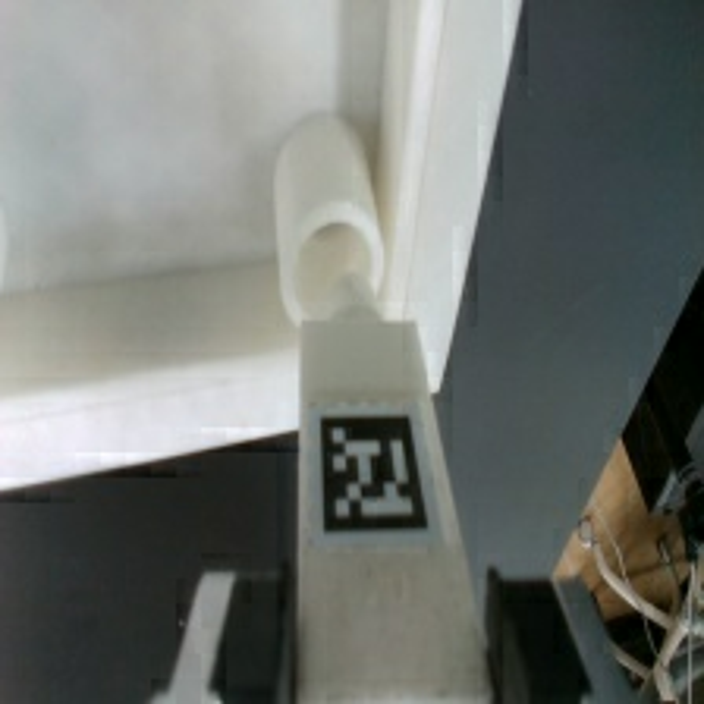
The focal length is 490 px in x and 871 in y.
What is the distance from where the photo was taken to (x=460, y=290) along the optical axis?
17.3cm

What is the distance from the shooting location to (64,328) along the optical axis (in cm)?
16.2

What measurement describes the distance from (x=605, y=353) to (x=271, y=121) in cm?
19.9

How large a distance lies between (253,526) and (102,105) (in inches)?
6.11

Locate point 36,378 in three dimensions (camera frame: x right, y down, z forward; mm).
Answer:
(-99, 6, 154)

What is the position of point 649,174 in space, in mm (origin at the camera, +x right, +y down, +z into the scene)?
(125, -41, 213)

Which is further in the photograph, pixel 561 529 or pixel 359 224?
pixel 561 529

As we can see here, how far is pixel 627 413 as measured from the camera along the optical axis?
301mm

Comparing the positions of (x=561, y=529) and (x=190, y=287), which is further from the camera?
(x=561, y=529)

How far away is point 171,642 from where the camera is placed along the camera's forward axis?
0.304m

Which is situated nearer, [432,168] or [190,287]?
[432,168]

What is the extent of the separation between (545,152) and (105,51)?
6.06 inches

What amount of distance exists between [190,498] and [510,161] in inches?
6.76

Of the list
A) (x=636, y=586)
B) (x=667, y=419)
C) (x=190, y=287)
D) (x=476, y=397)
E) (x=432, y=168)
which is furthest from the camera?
(x=636, y=586)

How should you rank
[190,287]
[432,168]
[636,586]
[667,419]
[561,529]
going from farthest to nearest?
1. [636,586]
2. [667,419]
3. [561,529]
4. [190,287]
5. [432,168]

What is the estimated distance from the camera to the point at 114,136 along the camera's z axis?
149 millimetres

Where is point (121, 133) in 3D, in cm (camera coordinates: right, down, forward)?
(-7.0, -3.6, 14.8)

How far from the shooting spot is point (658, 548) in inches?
100.21

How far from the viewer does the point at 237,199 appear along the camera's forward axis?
0.167m

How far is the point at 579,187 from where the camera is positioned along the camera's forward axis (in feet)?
0.679

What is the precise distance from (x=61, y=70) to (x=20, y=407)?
0.196 feet

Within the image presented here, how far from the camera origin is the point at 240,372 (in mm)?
167

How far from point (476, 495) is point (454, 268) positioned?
0.158 m
